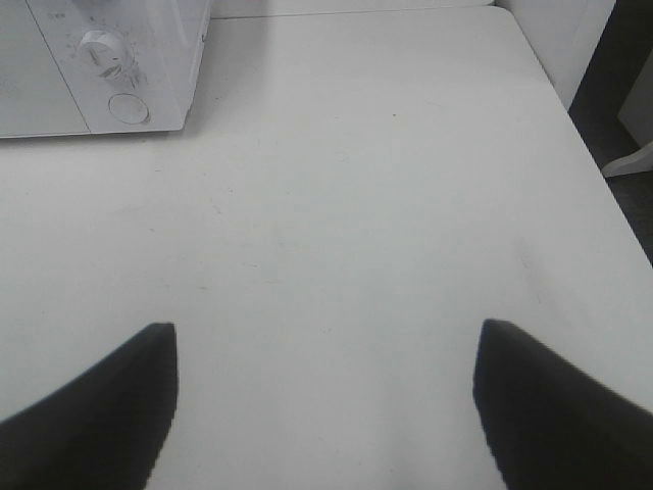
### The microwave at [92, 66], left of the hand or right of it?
Should be left.

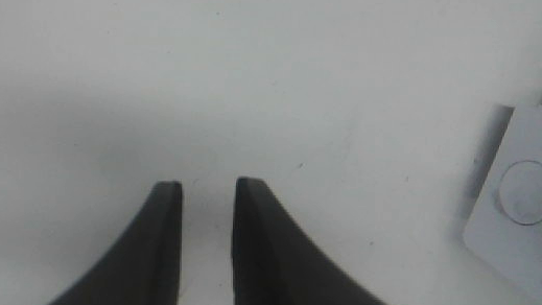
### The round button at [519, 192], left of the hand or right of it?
Should be right.

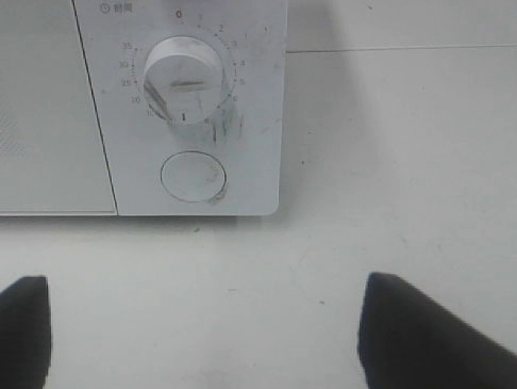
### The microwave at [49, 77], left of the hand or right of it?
Should be left.

